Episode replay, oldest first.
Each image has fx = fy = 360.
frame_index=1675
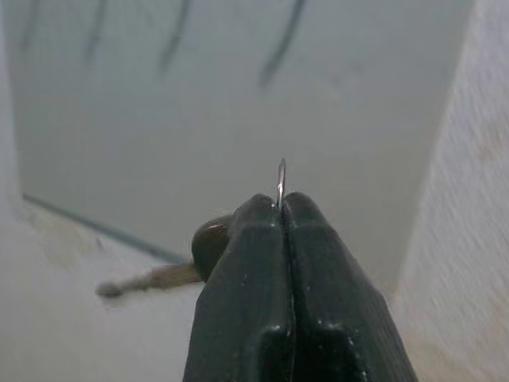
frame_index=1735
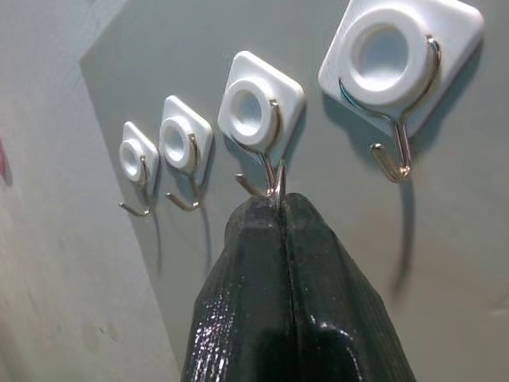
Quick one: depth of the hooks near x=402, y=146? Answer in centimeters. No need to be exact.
About 12 centimetres.

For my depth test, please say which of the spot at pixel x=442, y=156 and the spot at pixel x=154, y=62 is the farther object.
The spot at pixel x=154, y=62 is the more distant one.

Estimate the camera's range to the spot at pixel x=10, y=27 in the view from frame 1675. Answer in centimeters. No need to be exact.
The spot at pixel x=10, y=27 in the view from frame 1675 sits about 26 centimetres away.

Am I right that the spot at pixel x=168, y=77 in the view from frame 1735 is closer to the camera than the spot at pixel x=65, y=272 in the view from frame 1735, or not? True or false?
true

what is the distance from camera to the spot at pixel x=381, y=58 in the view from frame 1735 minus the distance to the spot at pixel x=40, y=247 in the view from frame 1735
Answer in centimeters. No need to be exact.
Around -43 centimetres, I think.

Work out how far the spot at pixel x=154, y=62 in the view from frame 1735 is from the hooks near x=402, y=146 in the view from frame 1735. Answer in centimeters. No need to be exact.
Just about 15 centimetres.

